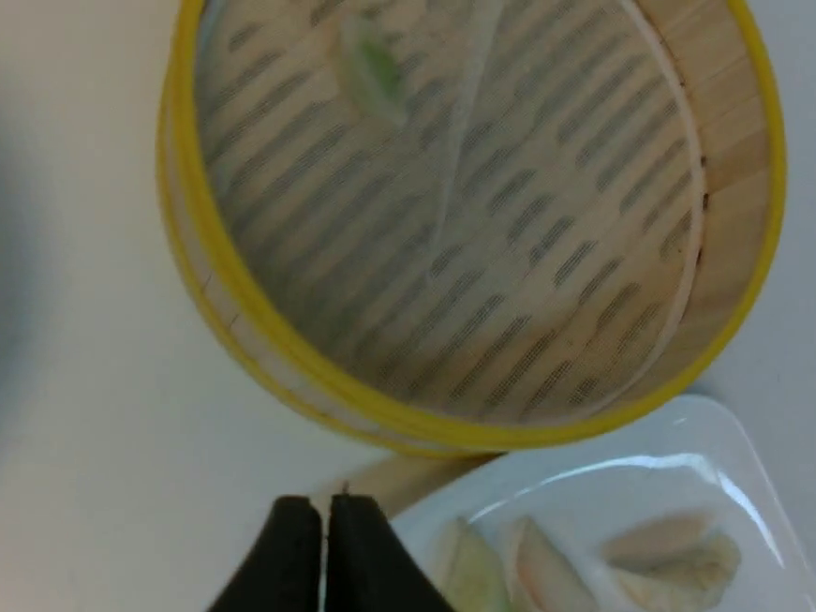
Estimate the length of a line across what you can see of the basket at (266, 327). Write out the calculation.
Physical size ≈ 25.8 cm
Edges: (168, 228), (780, 228)
Size in pixels = 780 − 168 = 612 px
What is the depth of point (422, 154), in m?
0.366
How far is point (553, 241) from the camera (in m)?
0.373
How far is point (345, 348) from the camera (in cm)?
33.8
